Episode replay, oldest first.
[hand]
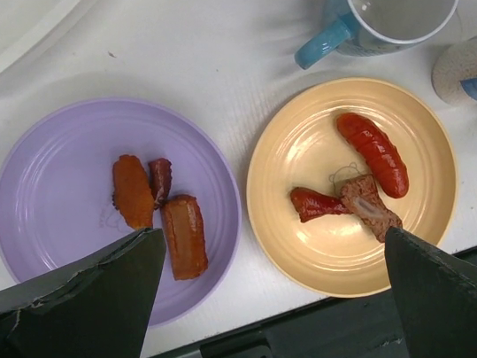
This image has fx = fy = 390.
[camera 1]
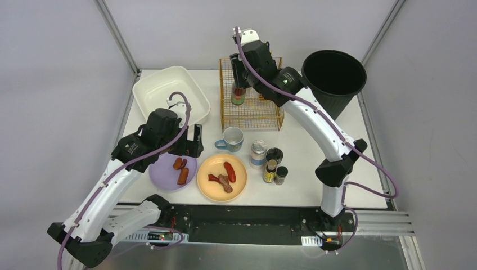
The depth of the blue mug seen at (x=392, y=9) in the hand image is 313 mm.
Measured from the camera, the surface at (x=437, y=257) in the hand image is 101 mm away.
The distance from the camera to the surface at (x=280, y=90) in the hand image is 350 mm.
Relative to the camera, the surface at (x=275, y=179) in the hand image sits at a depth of 347 mm.
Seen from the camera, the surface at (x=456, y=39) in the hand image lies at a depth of 354 mm.
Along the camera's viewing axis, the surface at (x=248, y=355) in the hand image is 372 mm out.
